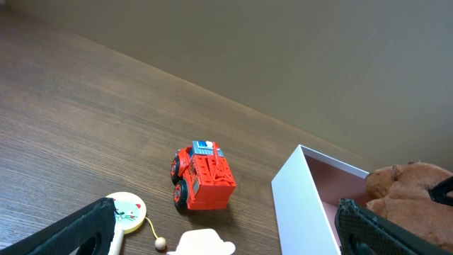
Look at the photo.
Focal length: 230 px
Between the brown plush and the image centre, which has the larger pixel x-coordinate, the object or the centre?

The object

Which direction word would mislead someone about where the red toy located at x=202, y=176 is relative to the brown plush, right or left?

Right

